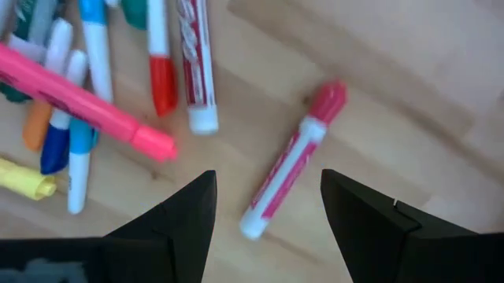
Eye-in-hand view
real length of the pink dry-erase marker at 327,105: 12.3 cm
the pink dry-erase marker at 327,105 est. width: 1.6 cm
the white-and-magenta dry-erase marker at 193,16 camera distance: 14.0 cm
